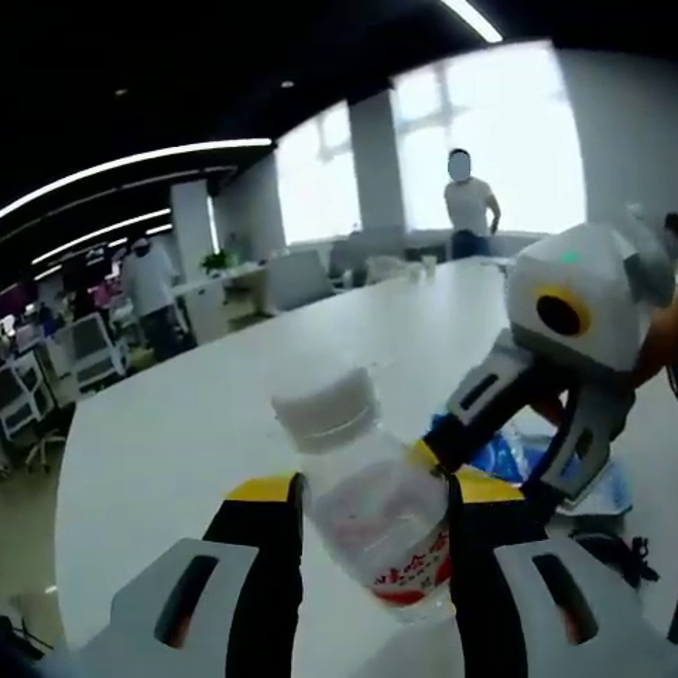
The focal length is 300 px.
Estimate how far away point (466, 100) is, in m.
1.742
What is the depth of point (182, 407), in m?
0.531
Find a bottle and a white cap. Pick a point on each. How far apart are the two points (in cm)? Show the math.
Bottle: pixel (375, 504), depth ~ 8.9 cm
White cap: pixel (325, 410), depth ~ 8.8 cm
Offset across the image ~ 3.6 cm
Depth offset = 8.9 - 8.8 = 0.1 cm
Distance = sqrt(offset across the image**2 + depth offset**2) = sqrt(3.6**2 + 0.1**2) = 3.6 cm
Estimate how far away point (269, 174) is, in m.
3.965
